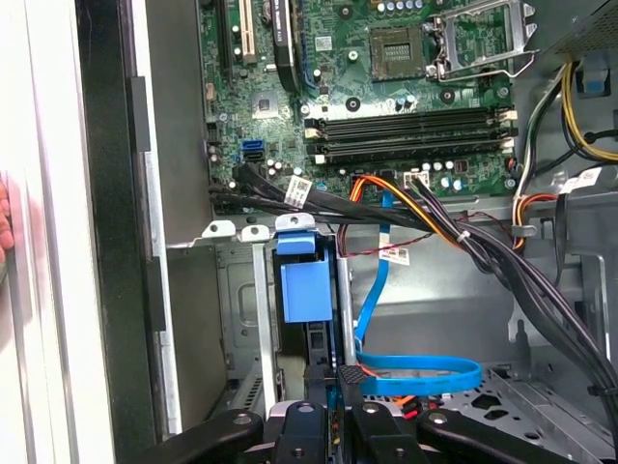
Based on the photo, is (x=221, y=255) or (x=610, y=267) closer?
(x=610, y=267)

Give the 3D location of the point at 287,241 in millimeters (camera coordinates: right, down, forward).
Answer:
(-8, 2, 166)

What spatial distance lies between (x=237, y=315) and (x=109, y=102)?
0.693ft

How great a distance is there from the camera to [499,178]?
0.991 ft

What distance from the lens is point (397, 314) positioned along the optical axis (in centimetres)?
32.6

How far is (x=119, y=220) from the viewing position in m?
0.156

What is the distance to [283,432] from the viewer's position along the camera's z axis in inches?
4.01

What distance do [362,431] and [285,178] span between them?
0.755 feet

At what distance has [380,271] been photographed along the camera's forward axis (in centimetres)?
25.7

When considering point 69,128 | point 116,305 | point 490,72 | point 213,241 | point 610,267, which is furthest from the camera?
point 69,128

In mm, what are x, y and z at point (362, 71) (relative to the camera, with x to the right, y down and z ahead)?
(45, -132, 306)

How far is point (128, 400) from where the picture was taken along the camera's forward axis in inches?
6.19

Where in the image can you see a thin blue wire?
[415,386]

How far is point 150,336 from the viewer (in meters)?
0.159

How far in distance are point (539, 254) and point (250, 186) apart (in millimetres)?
204

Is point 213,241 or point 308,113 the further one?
point 308,113

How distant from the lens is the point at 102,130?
0.156 meters

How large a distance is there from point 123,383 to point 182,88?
0.187 metres
